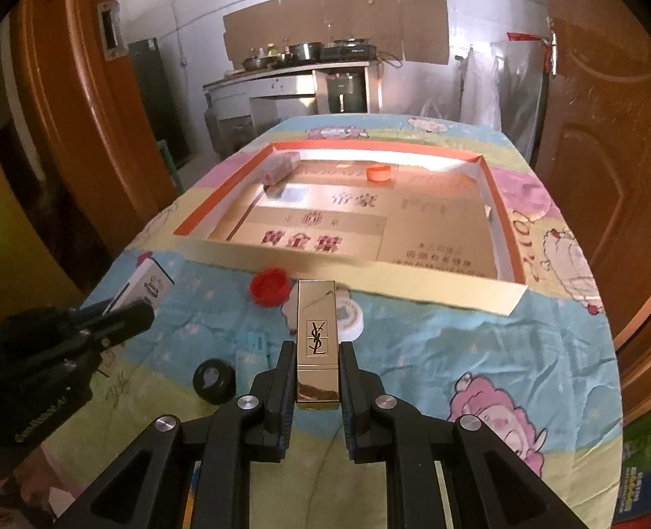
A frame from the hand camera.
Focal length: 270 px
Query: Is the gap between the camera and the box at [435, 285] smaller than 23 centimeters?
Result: yes
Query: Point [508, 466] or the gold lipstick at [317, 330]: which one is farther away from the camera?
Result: the gold lipstick at [317, 330]
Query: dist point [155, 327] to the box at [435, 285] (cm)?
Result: about 22.0 centimeters
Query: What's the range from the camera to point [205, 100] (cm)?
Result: about 213.2 centimeters
